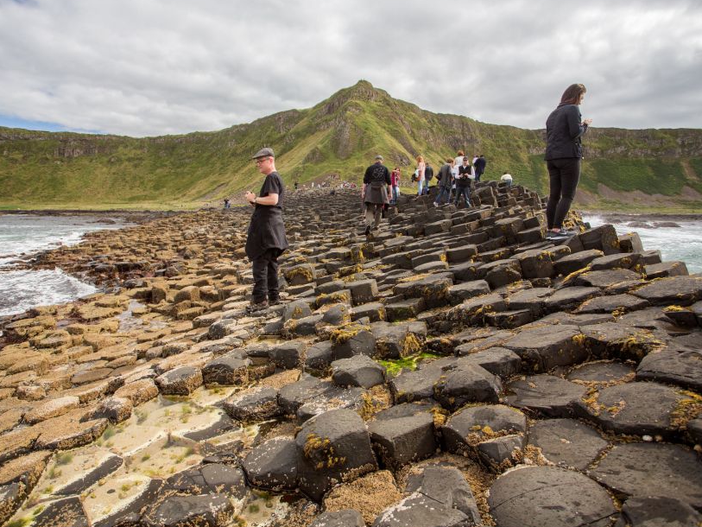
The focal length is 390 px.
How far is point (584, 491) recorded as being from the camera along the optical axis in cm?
217

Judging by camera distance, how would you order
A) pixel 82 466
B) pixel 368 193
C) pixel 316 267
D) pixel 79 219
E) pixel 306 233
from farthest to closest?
pixel 79 219
pixel 306 233
pixel 368 193
pixel 316 267
pixel 82 466

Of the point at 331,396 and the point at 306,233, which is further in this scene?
the point at 306,233

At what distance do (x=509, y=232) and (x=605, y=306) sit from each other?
156 inches

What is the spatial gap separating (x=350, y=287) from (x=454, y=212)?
8.56m

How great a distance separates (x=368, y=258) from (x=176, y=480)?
834cm

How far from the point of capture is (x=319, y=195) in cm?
4943

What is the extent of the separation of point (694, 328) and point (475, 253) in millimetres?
4370

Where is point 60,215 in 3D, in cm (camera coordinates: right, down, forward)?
(-5512, -908, 7339)

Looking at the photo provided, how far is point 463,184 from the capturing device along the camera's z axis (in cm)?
1607

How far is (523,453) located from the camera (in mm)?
2561

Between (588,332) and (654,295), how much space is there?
3.44 feet

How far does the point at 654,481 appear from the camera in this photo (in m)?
2.12

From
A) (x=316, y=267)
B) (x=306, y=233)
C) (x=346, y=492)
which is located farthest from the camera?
(x=306, y=233)

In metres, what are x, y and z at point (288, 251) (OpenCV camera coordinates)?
(-2.42, -0.46, 15.22)

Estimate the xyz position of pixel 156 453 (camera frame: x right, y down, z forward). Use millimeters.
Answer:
(-1748, 1711, 3502)

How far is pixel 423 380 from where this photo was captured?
366 cm

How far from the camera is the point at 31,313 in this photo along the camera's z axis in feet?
36.4

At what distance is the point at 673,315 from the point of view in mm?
3576

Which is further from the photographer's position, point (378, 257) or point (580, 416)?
point (378, 257)

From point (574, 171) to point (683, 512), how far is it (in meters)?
6.55

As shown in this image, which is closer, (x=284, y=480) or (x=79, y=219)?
(x=284, y=480)

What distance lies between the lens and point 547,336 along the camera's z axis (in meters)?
3.70
